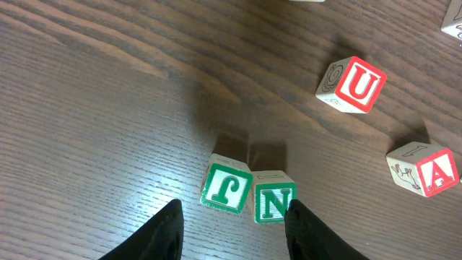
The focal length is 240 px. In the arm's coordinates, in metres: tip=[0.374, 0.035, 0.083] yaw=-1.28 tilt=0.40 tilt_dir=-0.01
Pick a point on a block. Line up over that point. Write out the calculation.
Block: pixel (354, 81)
Going straight down, the gripper lands at: (219, 174)
Gap right in the image ≈ 0.092 m
Gap up in the image ≈ 0.062 m
Image right, in the arm's axes = (cos(yaw), sin(yaw)) = (cos(-1.28), sin(-1.28)) = (0.287, -0.958)
Image up, in the arm's axes = (-sin(yaw), cos(yaw)) = (0.958, 0.287)
Move = gap right × image right + gap up × image up = 0.092 × (0.287, -0.958) + 0.062 × (0.958, 0.287) = (0.086, -0.070) m
New position = tip + move = (0.374, 0.035) + (0.086, -0.070) = (0.460, -0.035) m
Length of the move = √(0.086² + (-0.070)²) = 0.111 m
Lined up before the move (within 0.02 m)? 0.111 ≥ 0.02, so no
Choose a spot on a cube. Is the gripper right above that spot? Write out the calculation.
Cube: pixel (228, 178)
Going straight down, the gripper lands at: (219, 174)
Gap right in the image ≈ 0.005 m
Gap up in the image ≈ -0.003 m
Image right, in the arm's axes = (cos(yaw), sin(yaw)) = (cos(-1.28), sin(-1.28)) = (0.287, -0.958)
Image up, in the arm's axes = (-sin(yaw), cos(yaw)) = (0.958, 0.287)
Move = gap right × image right + gap up × image up = 0.005 × (0.287, -0.958) + (-0.003) × (0.958, 0.287) = (-0.001, -0.006) m
New position = tip + move = (0.374, 0.035) + (-0.001, -0.006) = (0.373, 0.029) m
Length of the move = √((-0.001)² + (-0.006)²) = 0.006 m
Lined up (within 0.02 m)? 0.006 < 0.02, so yes
